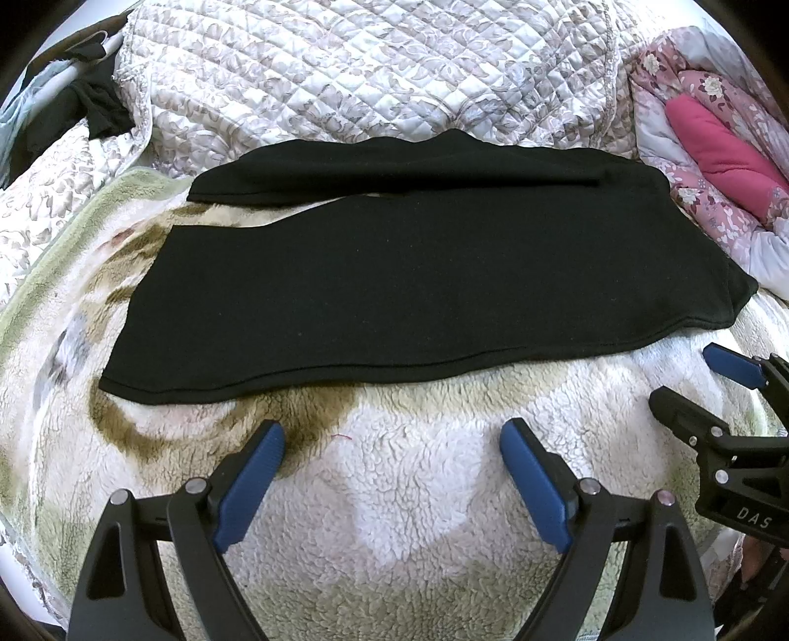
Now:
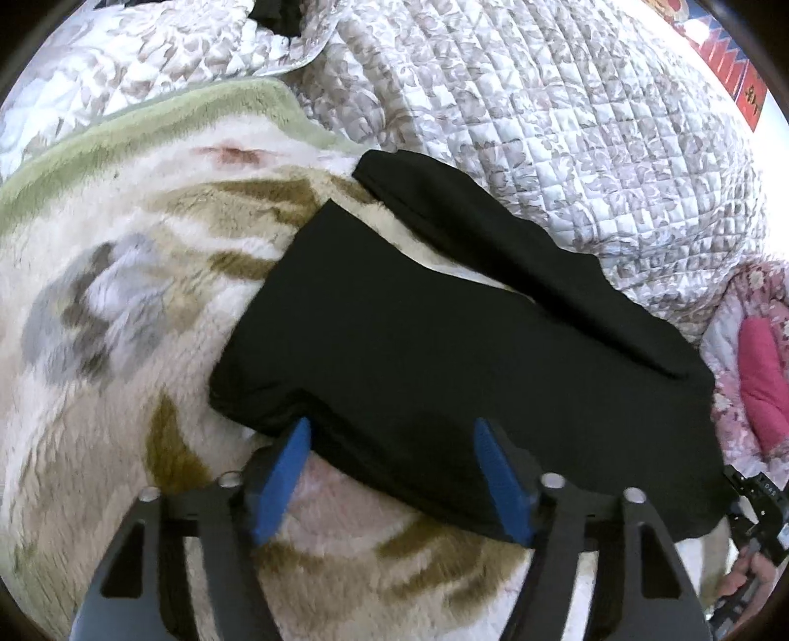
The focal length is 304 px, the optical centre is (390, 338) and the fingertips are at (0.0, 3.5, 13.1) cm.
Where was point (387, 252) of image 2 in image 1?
[224, 233]
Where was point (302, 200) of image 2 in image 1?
[157, 237]
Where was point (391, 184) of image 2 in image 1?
[215, 189]
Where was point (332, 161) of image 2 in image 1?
[173, 201]
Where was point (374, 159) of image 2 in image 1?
[198, 181]
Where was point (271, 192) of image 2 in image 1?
[136, 244]
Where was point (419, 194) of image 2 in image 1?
[237, 181]
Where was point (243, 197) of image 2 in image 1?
[120, 258]
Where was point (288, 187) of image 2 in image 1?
[145, 236]
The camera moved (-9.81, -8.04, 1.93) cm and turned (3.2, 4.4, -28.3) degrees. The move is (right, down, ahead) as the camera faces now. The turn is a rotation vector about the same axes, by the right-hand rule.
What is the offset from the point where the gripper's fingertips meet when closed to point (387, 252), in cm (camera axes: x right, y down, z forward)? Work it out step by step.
Same point in image 1: (224, 233)
Lens distortion: too large to triangulate
Estimated depth ≈ 17.9 cm
Right of the camera ≈ -0.2 cm
Down from the camera ≈ -5.3 cm
From the fingertips = (right, down, depth) - fingertips = (-0.2, -5.3, 17.9) - (0.0, 3.5, 13.1) = (-0.2, -8.8, 4.8) cm
Between the fingers? no
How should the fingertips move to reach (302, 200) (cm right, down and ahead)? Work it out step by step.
Same point in image 1: (157, 237)
Lens distortion: too large to triangulate
Estimated depth ≈ 16.7 cm
Right of the camera ≈ -5.4 cm
Down from the camera ≈ -8.5 cm
From the fingertips = (right, down, depth) - fingertips = (-5.4, -8.5, 16.7) - (0.0, 3.5, 13.1) = (-5.4, -12.0, 3.6) cm
Between the fingers? no
